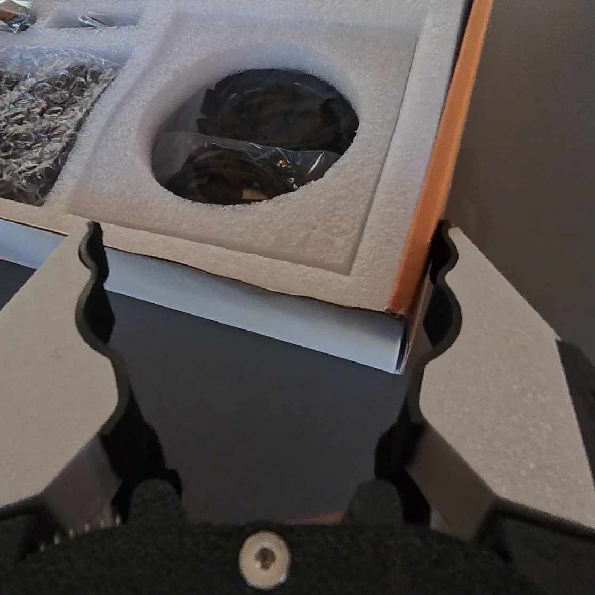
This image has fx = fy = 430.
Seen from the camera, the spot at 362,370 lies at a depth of 19.6 centimeters.
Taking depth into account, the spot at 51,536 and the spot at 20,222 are 13.3 centimeters apart.
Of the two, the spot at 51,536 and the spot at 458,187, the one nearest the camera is the spot at 51,536.
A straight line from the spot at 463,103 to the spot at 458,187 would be 7.8 centimeters long.
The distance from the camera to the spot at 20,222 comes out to 15.7 centimeters.
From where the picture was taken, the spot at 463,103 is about 14.2 centimeters away.
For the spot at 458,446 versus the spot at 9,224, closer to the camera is the spot at 458,446.
